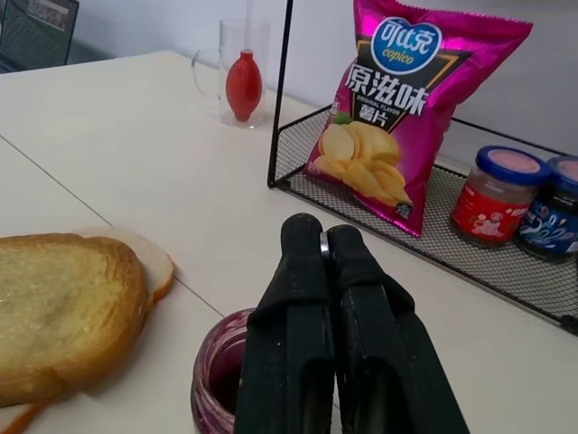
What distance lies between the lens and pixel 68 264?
0.219 meters

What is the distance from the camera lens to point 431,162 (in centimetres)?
29.7

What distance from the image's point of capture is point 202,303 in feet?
0.809

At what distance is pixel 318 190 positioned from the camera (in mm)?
373

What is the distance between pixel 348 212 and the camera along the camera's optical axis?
0.349 m

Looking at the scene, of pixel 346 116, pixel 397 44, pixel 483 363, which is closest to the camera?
pixel 483 363

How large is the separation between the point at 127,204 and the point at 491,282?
32.2 centimetres

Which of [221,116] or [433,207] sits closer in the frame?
[433,207]

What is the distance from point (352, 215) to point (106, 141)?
0.963 feet

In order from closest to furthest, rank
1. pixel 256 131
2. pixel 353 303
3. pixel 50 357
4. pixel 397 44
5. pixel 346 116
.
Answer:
pixel 353 303
pixel 50 357
pixel 397 44
pixel 346 116
pixel 256 131

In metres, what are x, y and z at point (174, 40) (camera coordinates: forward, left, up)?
(0.731, 0.228, 0.368)

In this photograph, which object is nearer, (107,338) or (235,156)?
(107,338)

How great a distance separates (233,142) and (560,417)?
1.284ft

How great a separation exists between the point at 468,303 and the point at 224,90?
1.233 feet

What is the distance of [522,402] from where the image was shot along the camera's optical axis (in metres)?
0.216

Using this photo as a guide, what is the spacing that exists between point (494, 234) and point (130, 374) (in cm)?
30.9

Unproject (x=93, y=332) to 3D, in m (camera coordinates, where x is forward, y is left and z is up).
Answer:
(0.187, 0.101, -0.061)

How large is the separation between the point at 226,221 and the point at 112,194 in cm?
11.2

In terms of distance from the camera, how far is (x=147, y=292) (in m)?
0.232

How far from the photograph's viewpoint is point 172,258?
0.909ft

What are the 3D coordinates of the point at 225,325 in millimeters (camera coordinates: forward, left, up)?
(146, 24, -44)

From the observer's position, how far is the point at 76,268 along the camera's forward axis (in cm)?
21.7

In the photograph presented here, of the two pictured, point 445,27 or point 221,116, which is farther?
point 221,116
